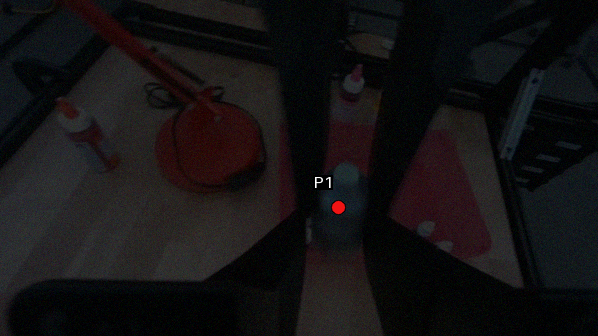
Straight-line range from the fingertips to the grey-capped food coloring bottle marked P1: 1.1in.
